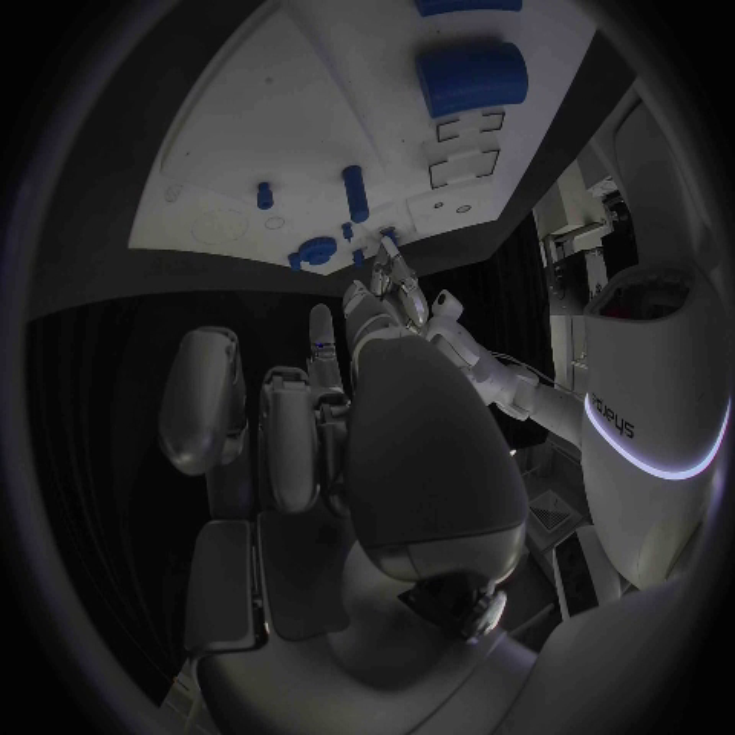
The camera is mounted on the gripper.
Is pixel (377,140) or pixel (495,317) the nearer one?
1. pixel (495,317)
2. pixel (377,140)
2
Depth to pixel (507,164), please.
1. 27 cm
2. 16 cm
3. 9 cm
2
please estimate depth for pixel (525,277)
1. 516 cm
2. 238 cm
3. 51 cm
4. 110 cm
4
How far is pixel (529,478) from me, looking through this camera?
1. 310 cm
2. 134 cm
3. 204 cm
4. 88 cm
3
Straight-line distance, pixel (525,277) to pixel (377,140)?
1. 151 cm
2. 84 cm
1
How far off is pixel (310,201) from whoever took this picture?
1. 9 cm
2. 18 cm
2
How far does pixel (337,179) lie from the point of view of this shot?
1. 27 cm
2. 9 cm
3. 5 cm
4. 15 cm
4
